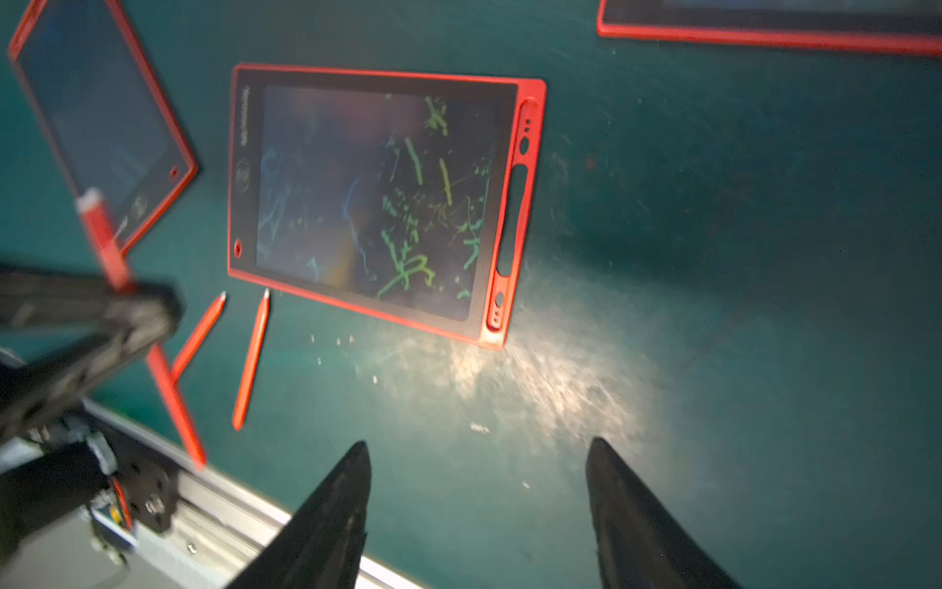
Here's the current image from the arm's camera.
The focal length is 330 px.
Query: Before grasping the red stylus at (122, 285), what lateral and vertical alignment move is needed? No need to be exact.
Result: Left by 12 cm / up by 4 cm
Query: In which lateral direction, left or right, does the writing tablet at (378, 222) sit relative to the gripper?
Result: Left
Query: Along the line the hand is pointing, how far ahead of the fingertips does the red stylus at (122, 285) lie? No need to be exact.
Result: Approximately 4 cm
